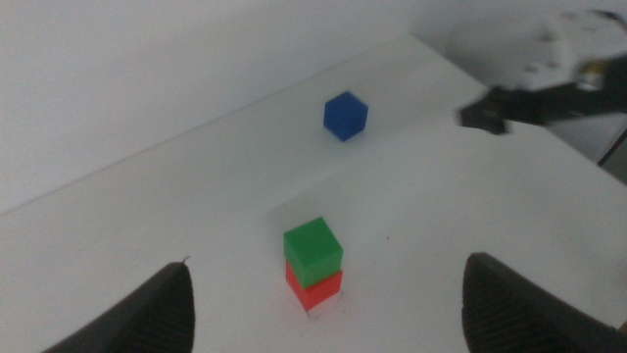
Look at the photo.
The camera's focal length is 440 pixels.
Estimate how far the point at (x=374, y=15) lies from the point at (x=236, y=55) in the physical scene. -> approximately 30.5 centimeters
Check: the point at (x=542, y=240) nearer than 30 centimeters to camera? -> no
Give me the difference in range between the point at (x=236, y=55) and the point at (x=26, y=67), the first being farther. -> approximately 18.8 centimeters
Looking at this photo, what's the depth of the point at (x=374, y=15)? -> approximately 86.1 centimeters
Work out how far the point at (x=492, y=281) is from the camera's viewpoint. -> approximately 10.0 centimeters
